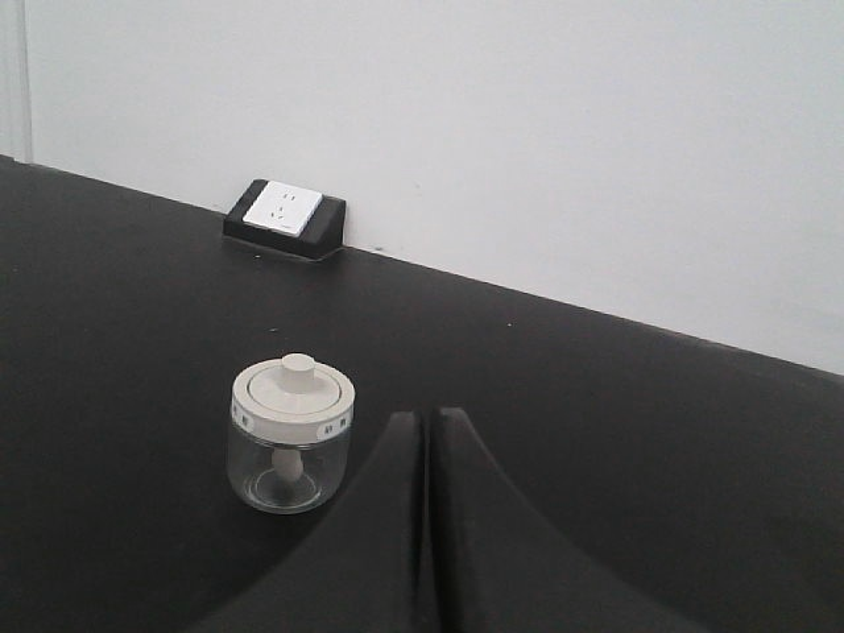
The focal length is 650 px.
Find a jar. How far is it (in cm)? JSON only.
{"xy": [292, 401], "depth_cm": 42.3}
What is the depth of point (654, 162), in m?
0.81
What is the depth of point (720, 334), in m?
0.85
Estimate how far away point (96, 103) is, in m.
1.03
